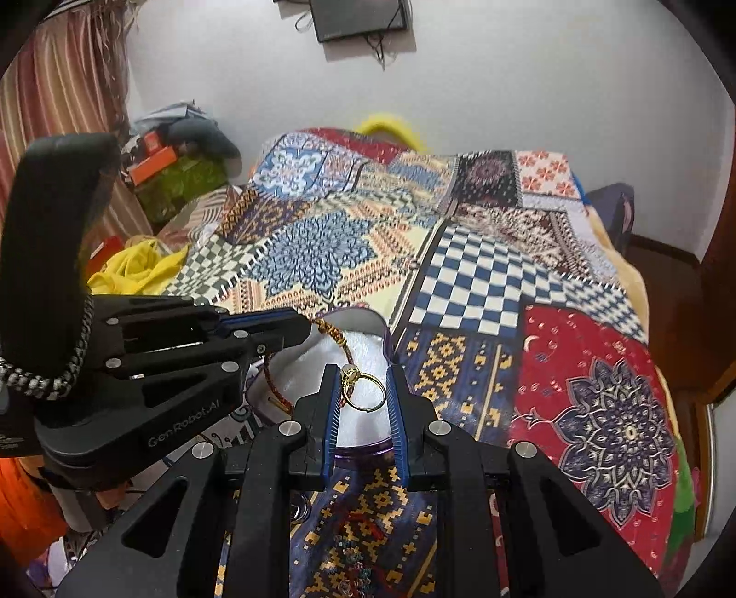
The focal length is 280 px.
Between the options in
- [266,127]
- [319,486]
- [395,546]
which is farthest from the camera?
[266,127]

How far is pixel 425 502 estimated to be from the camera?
4.70 inches

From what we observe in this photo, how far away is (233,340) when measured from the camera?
117 millimetres

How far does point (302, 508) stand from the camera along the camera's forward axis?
0.13 metres

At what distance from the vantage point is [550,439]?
0.406 feet

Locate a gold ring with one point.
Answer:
(364, 391)

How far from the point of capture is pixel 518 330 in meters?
0.18

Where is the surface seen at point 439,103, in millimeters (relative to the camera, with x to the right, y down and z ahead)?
(353, -875, 975)

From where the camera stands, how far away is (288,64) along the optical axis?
0.98 meters

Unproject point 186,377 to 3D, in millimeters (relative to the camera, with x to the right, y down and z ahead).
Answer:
(-62, 26, 86)

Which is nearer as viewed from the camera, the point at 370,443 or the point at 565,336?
the point at 370,443

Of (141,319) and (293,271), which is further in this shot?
(293,271)

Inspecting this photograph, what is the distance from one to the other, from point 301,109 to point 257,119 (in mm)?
287

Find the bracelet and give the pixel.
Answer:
(342, 342)

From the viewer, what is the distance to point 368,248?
0.26 metres

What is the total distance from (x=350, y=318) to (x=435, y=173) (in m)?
0.52

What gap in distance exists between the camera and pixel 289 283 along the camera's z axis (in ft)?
0.83

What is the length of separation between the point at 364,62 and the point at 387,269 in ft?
4.07

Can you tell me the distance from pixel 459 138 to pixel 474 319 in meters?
1.21
